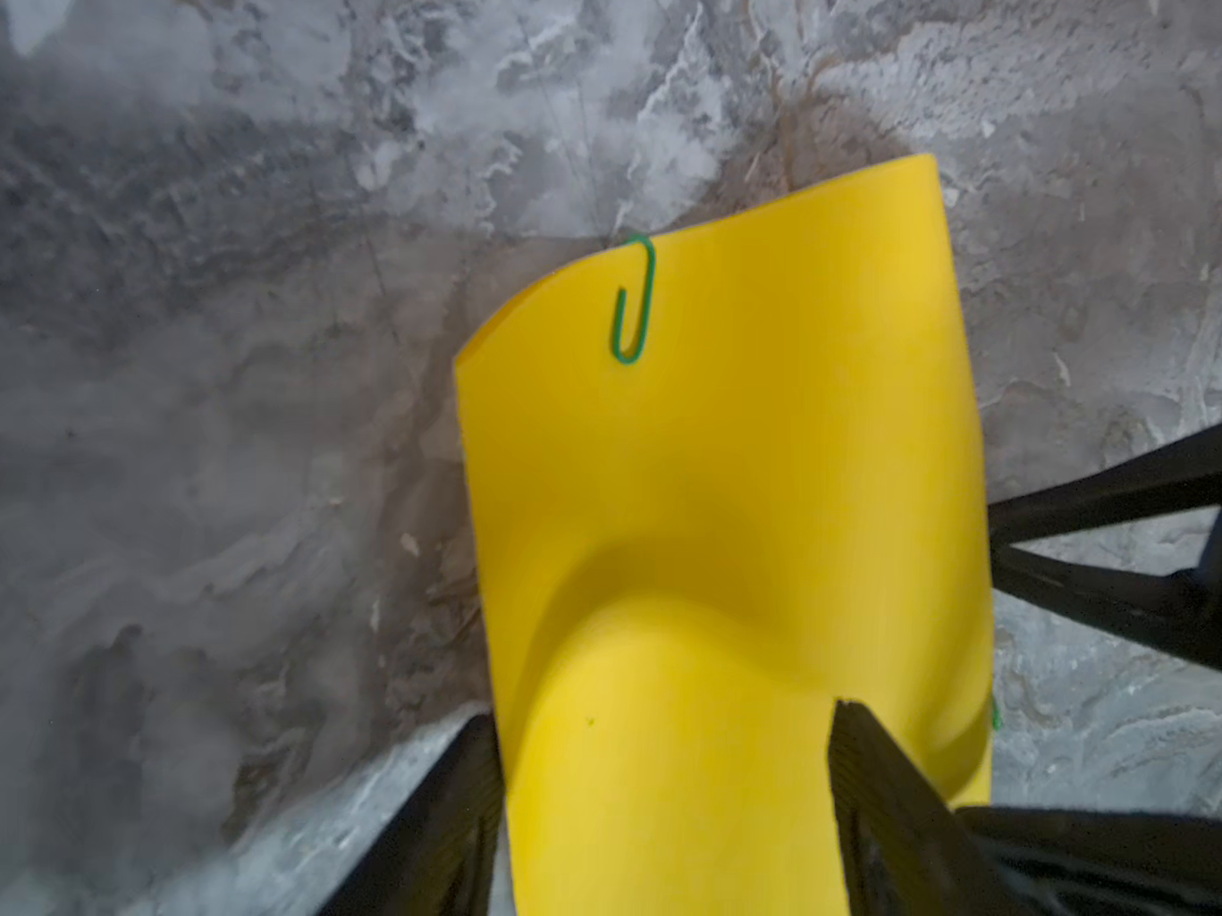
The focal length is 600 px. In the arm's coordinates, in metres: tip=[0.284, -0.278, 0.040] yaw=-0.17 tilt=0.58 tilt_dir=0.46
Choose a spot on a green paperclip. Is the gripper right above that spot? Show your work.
Green paperclip: pixel (622, 355)
Where the gripper would land: (625, 673)
Offset right in the picture ≈ 0.002 m
Offset up in the picture ≈ 0.055 m
Picture right, in the arm's axes = (cos(yaw), sin(yaw)) = (cos(-0.17), sin(-0.17)) = (0.986, -0.169)
Picture up, in the arm's axes = (-sin(yaw), cos(yaw)) = (0.169, 0.986)
Move = offset right * picture right + offset up * picture up = 0.002 * (0.986, -0.169) + 0.055 * (0.169, 0.986) = (0.011, 0.054) m
Goal = tip + move = (0.284, -0.278) + (0.011, 0.054) = (0.295, -0.224) m
Length of the move = sqrt(0.011^2 + 0.054^2) = 0.055 m
Lined up (within 0.02 m)? 0.055 >= 0.02, so no
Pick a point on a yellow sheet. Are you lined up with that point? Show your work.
Yellow sheet: pixel (627, 526)
Where the gripper would land: (625, 673)
Offset right in the picture ≈ 0.002 m
Offset up in the picture ≈ 0.026 m
Picture right, in the arm's axes = (cos(yaw), sin(yaw)) = (cos(-0.17), sin(-0.17)) = (0.986, -0.169)
Picture up, in the arm's axes = (-sin(yaw), cos(yaw)) = (0.169, 0.986)
Move = offset right * picture right + offset up * picture up = 0.002 * (0.986, -0.169) + 0.026 * (0.169, 0.986) = (0.006, 0.025) m
Goal = tip + move = (0.284, -0.278) + (0.006, 0.025) = (0.290, -0.253) m
Length of the move = sqrt(0.006^2 + 0.025^2) = 0.026 m
Lined up (within 0.02 m)? 0.026 >= 0.02, so no
